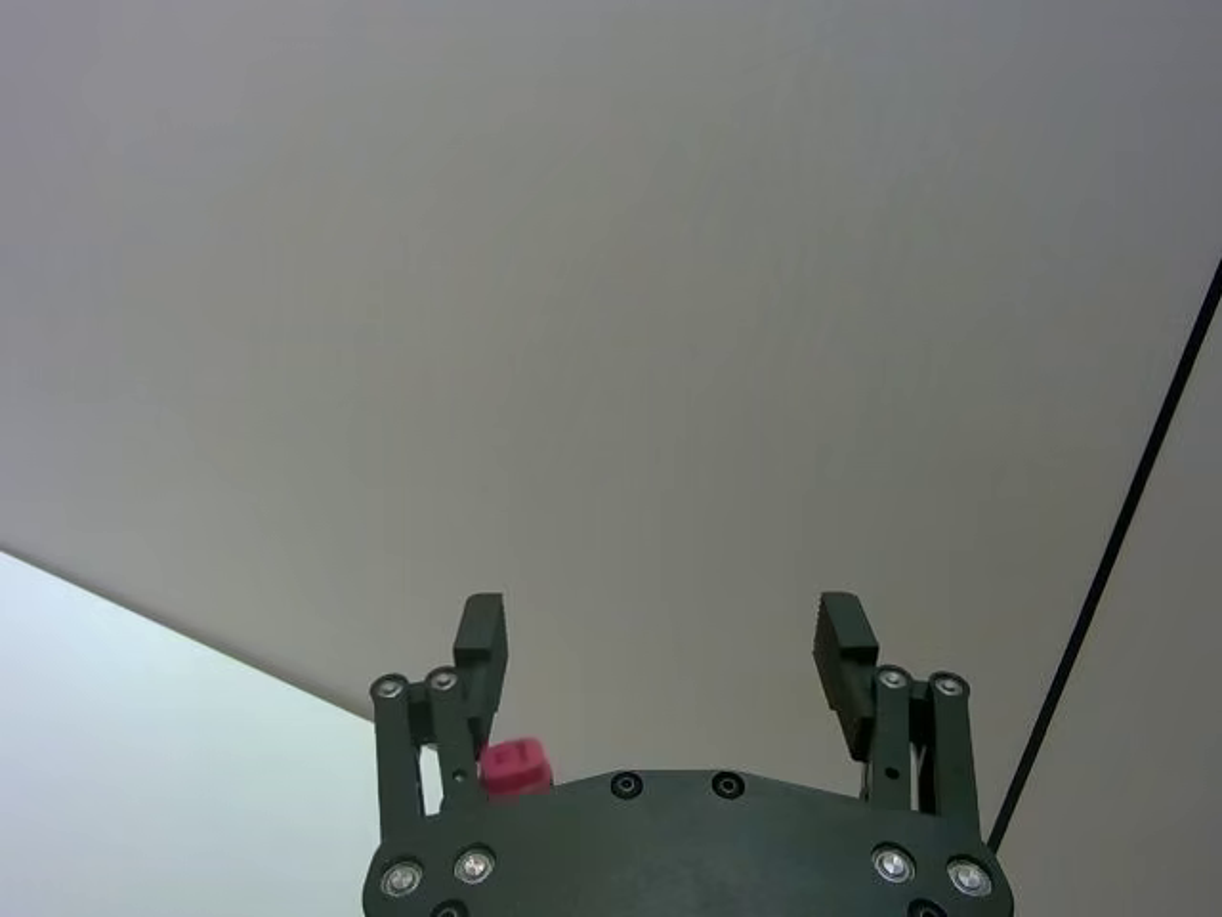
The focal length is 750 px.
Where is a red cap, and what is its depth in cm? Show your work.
Location: (514, 768)
Edge pixels: (479, 770), (549, 763)
Span in pixels = √((549 - 479)² + (770 - 763)²) = 70 px
Physical span ≈ 1.2 cm
Depth = focal length × physical span / span in pixels = 750 × 1.2 / 70 = 12.9 cm
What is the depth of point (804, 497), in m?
0.287
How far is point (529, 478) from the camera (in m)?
0.327
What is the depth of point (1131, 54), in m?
0.226
